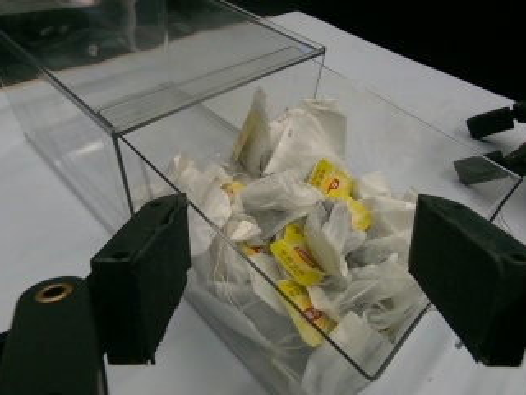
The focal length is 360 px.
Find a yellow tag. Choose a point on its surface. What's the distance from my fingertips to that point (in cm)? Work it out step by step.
Where the fingertips would meet: at (296, 221), depth ≈ 11.4 cm
Yellow tag: at (291, 252), depth ≈ 18.4 cm
Forward = object depth − fingertip depth = 18.4 − 11.4 = 7.0 cm
Right of the fingertips ≈ 0.3 cm
Down from the fingertips ≈ 2.1 cm
Distance = √(forward² + right² + down²) = √(7.0² + 0.3² + 2.1²) = 7.3 cm
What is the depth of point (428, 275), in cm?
9.4
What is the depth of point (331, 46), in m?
0.522
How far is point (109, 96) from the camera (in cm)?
35.1
